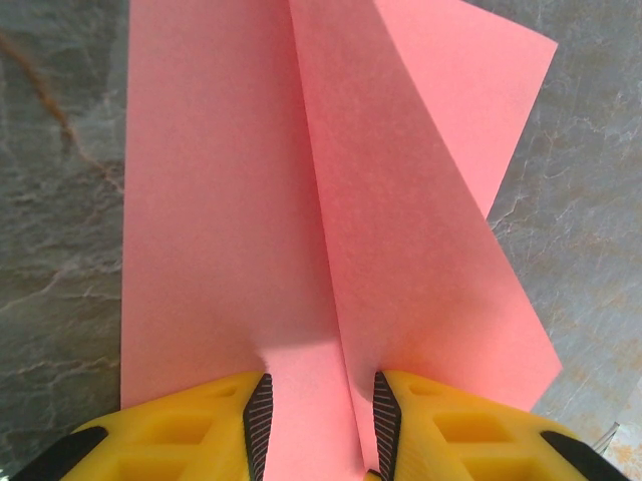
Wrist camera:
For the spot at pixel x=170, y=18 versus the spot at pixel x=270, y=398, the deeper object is the spot at pixel x=270, y=398.
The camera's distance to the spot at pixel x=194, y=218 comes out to 67 mm.
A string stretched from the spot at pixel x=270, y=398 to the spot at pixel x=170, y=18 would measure 77 mm.
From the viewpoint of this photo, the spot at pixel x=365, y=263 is 89 mm away.
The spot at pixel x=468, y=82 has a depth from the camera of 93 mm.
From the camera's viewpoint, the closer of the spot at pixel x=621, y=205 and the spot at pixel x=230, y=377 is the spot at pixel x=230, y=377.
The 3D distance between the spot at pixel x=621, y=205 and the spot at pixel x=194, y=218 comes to 222 mm.
